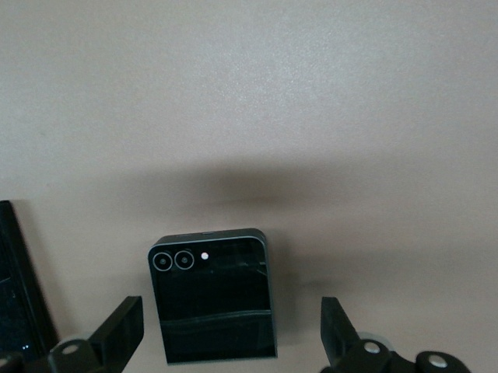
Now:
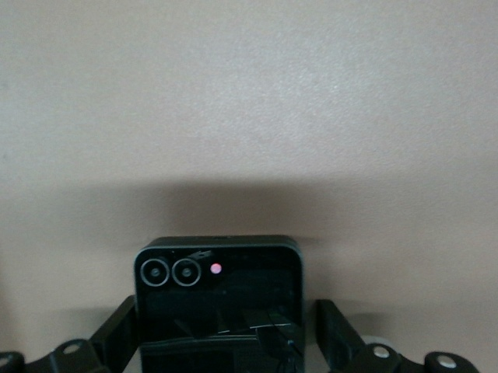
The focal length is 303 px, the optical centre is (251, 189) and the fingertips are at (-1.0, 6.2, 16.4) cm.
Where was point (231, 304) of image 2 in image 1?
[218, 281]
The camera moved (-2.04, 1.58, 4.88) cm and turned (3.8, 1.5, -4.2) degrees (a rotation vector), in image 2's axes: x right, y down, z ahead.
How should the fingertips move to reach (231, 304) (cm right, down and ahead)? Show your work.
In image 1: (218, 281)
Lens distortion: small
Corrected for the turn = (218, 281) rotated by (-3.8, -1.5, 4.2) degrees = (202, 301)
Disparity in x = 202 − 231 = -29 px
Pixels from centre = 202 − 251 = -49 px
Depth = (focal length × move right − pixels from centre × move ahead) / disparity = (303 × (-2.04) − (-49) × 4.88) / (-29) = (-618.12 − (-239.12)) / (-29) = -379 / (-29) = 13.1 cm
Right of the camera = (x − centre x) × depth / focal length = (231 − 251) × 13.1 / 303 = -0.9 cm
Down from the camera = (y − centre y) × depth / focal length = (304 − 189) × 13.1 / 303 = 5.0 cm
Offset = (right, down, depth) − fingertips = (-0.9, 5.0, 13.1) − (-1.0, 6.2, 16.4) = (0.1, -1.2, -3.3) cm
Between the fingers? maybe
